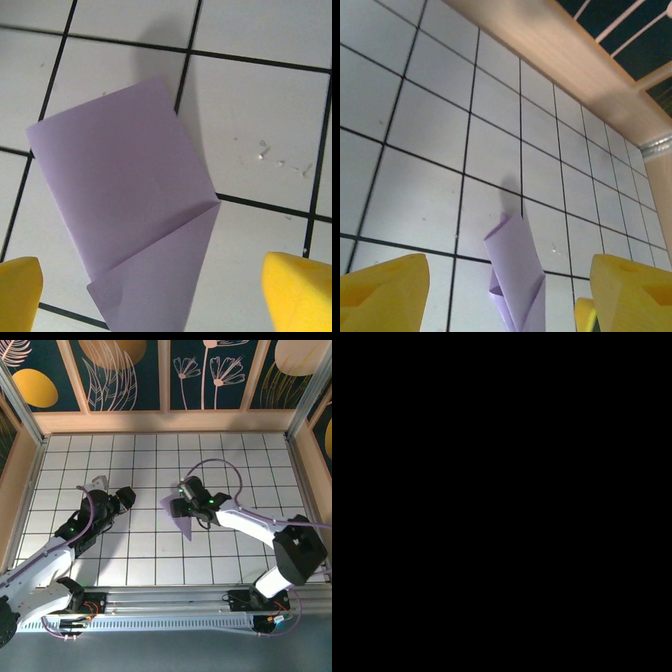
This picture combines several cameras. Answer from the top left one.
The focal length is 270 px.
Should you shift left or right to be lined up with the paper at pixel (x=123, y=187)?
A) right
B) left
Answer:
B) left
